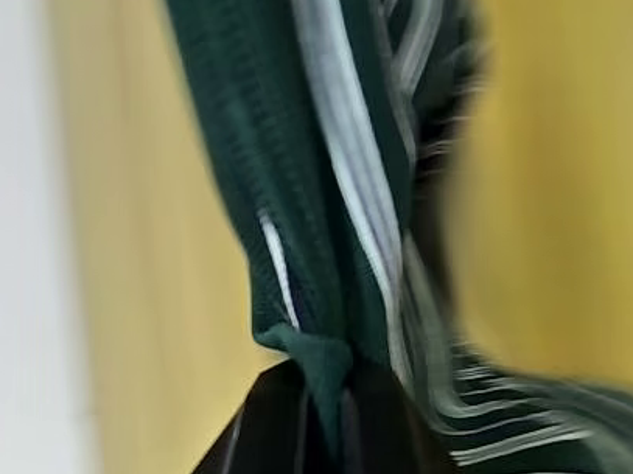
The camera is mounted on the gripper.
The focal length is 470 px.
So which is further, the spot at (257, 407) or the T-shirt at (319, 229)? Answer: The T-shirt at (319, 229)
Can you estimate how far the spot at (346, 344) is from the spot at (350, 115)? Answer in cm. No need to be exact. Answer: 5 centimetres
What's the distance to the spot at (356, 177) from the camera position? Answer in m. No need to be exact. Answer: 0.09 metres
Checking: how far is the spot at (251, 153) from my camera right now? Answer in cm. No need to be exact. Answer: 9 centimetres
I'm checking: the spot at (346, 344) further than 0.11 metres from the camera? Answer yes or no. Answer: No
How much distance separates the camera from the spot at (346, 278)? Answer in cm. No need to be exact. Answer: 9 centimetres
